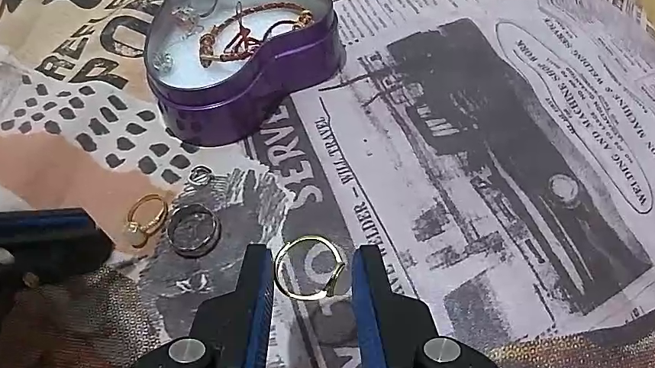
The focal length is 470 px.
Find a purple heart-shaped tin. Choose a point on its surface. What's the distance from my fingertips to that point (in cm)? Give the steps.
Where the fingertips would meet: pixel (308, 275), depth ≈ 12.9 cm
Purple heart-shaped tin: pixel (243, 114), depth ≈ 21.1 cm
Ahead = object depth − fingertip depth = 21.1 − 12.9 = 8.2 cm
Right of the fingertips ≈ -2.9 cm
Down from the fingertips ≈ -5.0 cm
Total distance = √(ahead² + right² + down²) = √(8.2² + (-2.9)² + (-5.0)²) = 10.0 cm
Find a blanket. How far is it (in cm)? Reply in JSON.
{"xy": [511, 114], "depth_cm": 20.4}
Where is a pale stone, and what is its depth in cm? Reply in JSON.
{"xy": [146, 217], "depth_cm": 19.2}
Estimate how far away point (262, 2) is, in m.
0.253
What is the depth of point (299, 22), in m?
0.229
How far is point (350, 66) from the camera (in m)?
0.244
